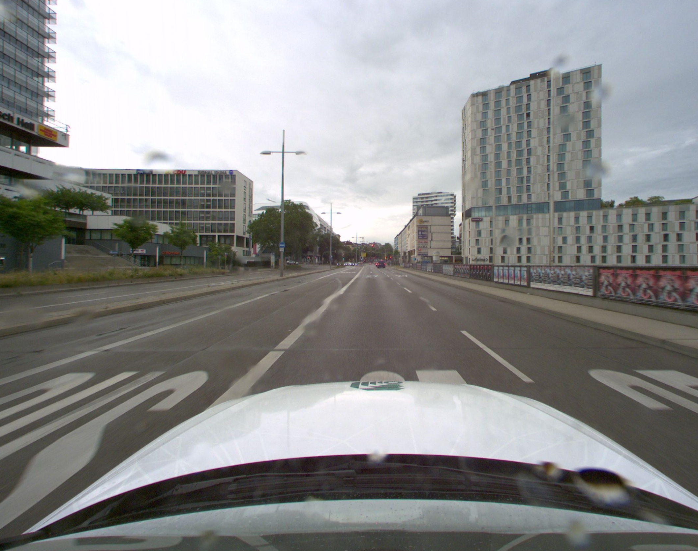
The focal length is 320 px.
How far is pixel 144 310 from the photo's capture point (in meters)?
11.9

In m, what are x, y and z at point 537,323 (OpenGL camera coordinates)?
(4.70, -1.17, -7.64)

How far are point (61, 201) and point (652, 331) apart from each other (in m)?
77.4

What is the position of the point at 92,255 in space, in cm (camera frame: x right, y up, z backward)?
(-4113, 333, -5492)

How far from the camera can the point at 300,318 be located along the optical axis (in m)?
9.07

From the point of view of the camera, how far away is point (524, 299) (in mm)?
11372

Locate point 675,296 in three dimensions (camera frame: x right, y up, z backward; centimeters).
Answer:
(712, -47, -646)

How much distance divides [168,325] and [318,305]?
460cm

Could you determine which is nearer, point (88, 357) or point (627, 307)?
point (88, 357)

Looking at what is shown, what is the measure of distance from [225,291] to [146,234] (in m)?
19.1

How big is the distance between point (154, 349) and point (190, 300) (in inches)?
365

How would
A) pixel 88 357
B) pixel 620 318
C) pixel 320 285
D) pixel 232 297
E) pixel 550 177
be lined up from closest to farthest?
pixel 88 357, pixel 620 318, pixel 550 177, pixel 232 297, pixel 320 285

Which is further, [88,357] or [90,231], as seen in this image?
[90,231]

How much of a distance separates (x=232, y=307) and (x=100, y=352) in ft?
18.2

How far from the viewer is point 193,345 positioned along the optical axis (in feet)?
21.1

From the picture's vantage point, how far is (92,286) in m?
24.4

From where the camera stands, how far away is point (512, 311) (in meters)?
9.46

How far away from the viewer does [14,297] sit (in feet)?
61.6

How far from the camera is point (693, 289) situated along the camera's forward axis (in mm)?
6040

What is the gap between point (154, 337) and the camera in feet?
23.5

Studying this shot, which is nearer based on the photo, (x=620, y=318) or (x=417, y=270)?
(x=620, y=318)

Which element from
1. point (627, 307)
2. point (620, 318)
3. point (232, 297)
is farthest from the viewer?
point (232, 297)

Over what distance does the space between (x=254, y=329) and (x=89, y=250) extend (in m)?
63.7
